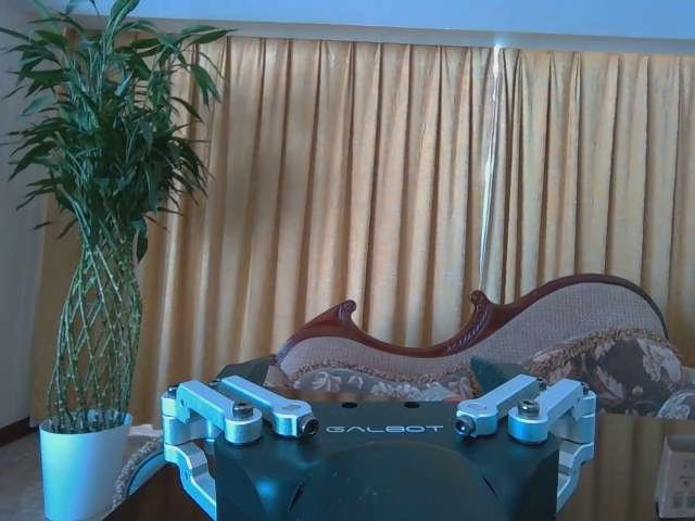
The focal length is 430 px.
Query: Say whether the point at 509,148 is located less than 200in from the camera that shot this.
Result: yes
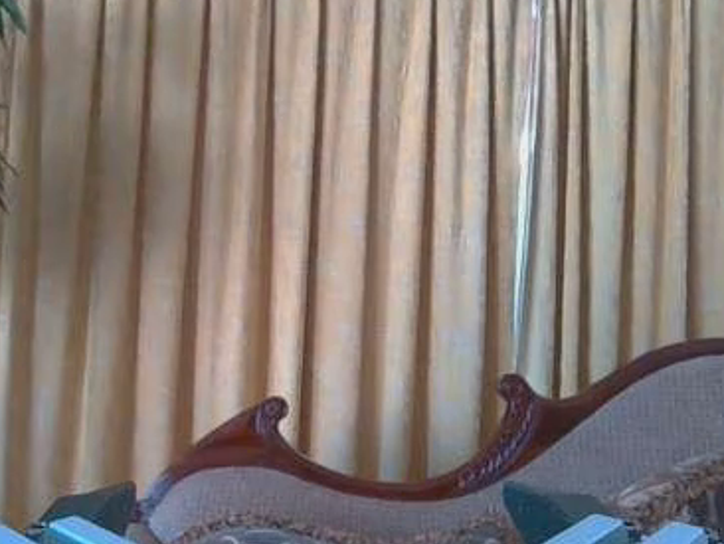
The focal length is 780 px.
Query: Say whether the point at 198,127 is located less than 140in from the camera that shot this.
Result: yes
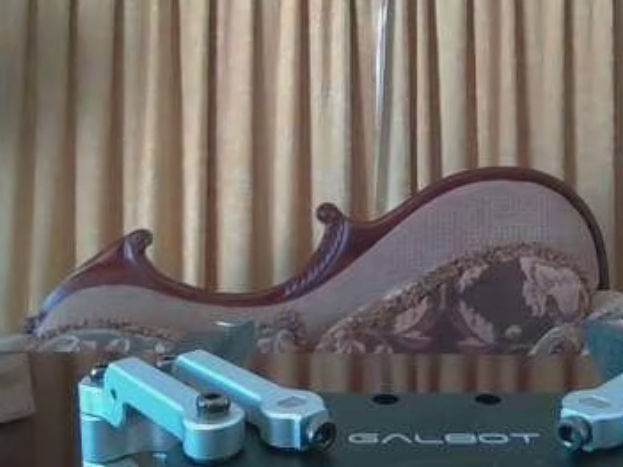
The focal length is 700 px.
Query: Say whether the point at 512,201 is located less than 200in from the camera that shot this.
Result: yes
